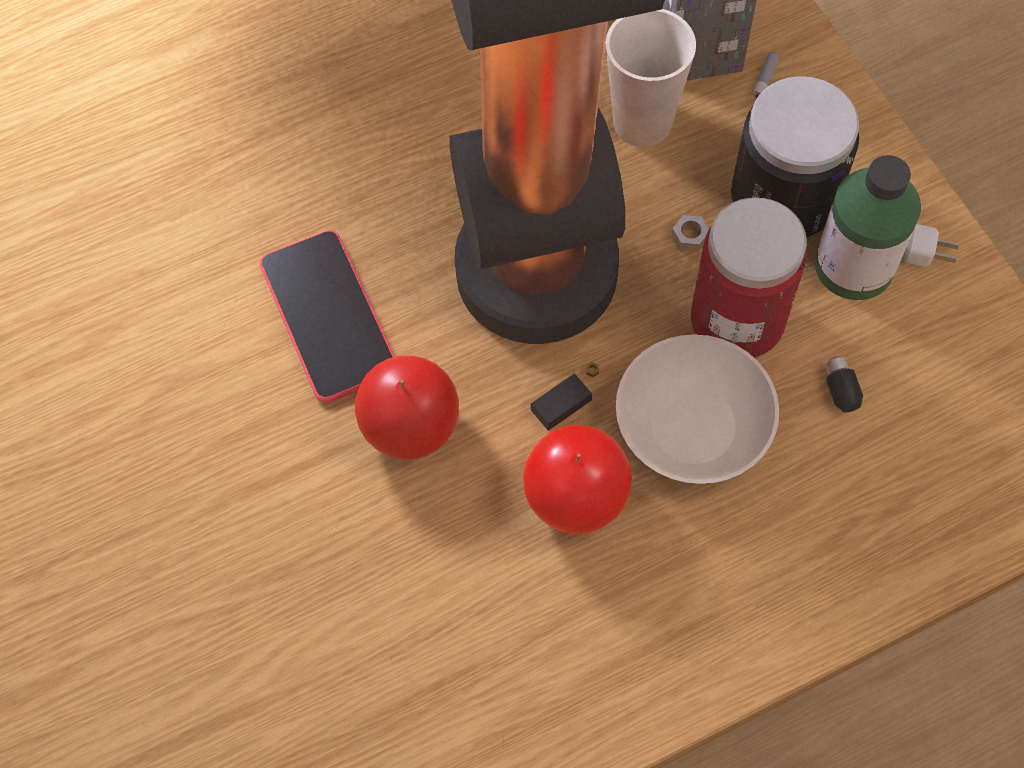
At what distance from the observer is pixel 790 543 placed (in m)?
1.112

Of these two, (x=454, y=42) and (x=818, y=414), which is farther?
(x=454, y=42)

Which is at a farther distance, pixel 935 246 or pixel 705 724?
pixel 935 246

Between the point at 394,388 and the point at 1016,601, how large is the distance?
3.857ft

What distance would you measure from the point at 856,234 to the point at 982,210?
1187 mm

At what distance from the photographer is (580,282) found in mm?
1167

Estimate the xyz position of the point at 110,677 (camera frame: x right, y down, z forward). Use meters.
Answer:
(-0.287, 0.209, 1.079)

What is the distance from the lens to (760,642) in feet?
3.547

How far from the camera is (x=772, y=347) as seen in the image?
1.171 m

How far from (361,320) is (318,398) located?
0.073 m

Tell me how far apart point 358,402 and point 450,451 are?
0.086 metres

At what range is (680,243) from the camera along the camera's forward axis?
1207 mm

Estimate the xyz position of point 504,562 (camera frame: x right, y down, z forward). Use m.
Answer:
(-0.005, 0.131, 1.110)

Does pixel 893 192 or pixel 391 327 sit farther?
pixel 391 327

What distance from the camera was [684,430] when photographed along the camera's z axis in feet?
3.763

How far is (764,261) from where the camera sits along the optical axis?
41.93 inches

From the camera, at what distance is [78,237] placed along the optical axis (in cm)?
123.3
